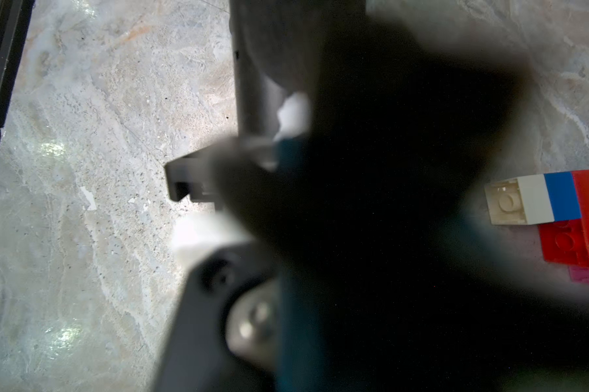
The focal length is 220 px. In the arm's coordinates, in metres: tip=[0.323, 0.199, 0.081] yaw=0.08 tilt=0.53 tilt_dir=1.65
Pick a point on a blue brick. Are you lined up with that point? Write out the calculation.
Blue brick: pixel (561, 189)
Spot straight below the gripper: (310, 269)
Offset right in the picture ~ 0.170 m
Offset up in the picture ~ 0.058 m
Picture right, in the arm's axes = (cos(yaw), sin(yaw)) = (cos(0.08), sin(0.08)) = (0.997, 0.080)
Picture up, in the arm's axes = (-sin(yaw), cos(yaw)) = (-0.080, 0.997)
Move = offset right * picture right + offset up * picture up = 0.170 * (0.997, 0.080) + 0.058 * (-0.080, 0.997) = (0.165, 0.071) m
New position = tip + move = (0.323, 0.199) + (0.165, 0.071) = (0.488, 0.270) m
Distance to move = sqrt(0.165**2 + 0.071**2) = 0.180 m
Lined up (within 0.02 m)? 0.180 >= 0.02, so no
